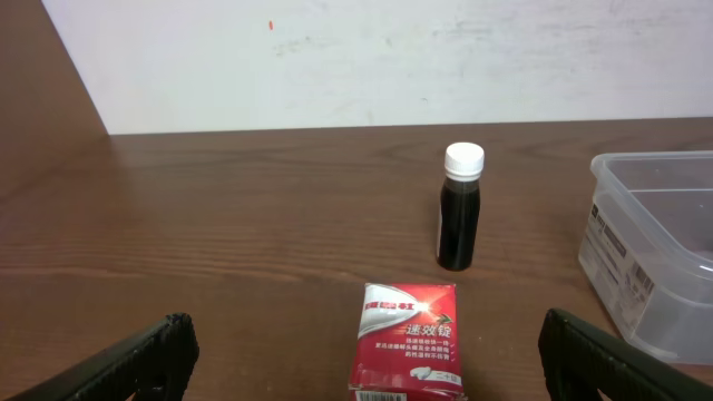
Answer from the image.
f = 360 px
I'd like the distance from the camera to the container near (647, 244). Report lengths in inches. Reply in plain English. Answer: Relative to the camera, the container near (647, 244) sits at a depth of 9.1in.
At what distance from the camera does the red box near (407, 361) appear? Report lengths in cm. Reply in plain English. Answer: From the viewpoint of this photo, the red box near (407, 361) is 19.7cm away.
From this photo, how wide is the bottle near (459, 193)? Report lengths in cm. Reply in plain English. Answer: The bottle near (459, 193) is roughly 3.1cm across.
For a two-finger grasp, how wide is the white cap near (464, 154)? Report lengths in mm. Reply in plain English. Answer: A grasp on the white cap near (464, 154) requires a jaw opening of about 28mm.
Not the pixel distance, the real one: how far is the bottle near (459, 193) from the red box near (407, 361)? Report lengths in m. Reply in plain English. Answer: Straight-line distance, the bottle near (459, 193) to the red box near (407, 361): 0.142m.
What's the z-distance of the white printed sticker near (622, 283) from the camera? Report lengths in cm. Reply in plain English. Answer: The white printed sticker near (622, 283) sits 26.3cm from the camera.
